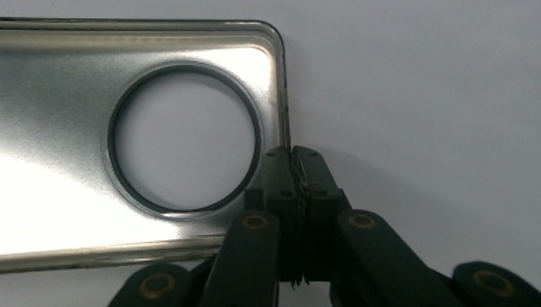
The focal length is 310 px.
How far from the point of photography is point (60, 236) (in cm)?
9.8

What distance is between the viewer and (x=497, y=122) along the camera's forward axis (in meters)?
0.121

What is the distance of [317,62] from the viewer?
4.69 inches

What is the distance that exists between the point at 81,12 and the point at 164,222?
7.9 cm

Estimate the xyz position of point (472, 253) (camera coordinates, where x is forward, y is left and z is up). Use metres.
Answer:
(0.114, -0.074, -0.037)

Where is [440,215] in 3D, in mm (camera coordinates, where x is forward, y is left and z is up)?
(116, -63, -23)

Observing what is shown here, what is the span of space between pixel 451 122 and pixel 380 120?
0.028 metres

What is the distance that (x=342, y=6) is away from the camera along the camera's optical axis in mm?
122

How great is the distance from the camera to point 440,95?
0.396 ft

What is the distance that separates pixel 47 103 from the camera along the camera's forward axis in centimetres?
10.1

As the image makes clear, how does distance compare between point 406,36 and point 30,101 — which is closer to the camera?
point 30,101

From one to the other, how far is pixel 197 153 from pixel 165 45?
1.56 inches

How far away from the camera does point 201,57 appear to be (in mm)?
107

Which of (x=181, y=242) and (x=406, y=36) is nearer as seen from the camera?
(x=181, y=242)

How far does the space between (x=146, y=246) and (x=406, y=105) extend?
4.23 inches

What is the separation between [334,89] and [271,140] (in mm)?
34

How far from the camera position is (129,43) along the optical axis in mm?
106

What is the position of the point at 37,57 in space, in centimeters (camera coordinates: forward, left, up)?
(10.2, 8.0, 3.3)

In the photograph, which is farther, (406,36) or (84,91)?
(406,36)

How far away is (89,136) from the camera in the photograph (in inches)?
3.99
